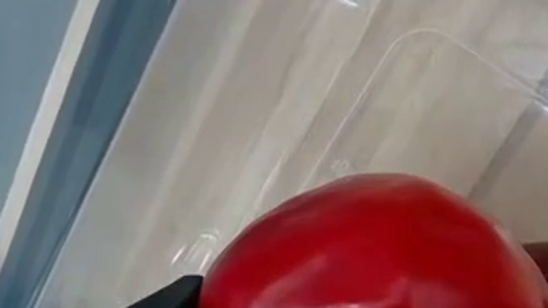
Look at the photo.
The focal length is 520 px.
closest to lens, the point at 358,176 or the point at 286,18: the point at 358,176
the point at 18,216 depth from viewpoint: 10 inches
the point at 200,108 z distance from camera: 9 inches
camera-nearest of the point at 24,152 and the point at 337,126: the point at 337,126
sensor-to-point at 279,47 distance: 8 inches
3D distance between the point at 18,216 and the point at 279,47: 6 inches
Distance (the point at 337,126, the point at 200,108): 2 inches
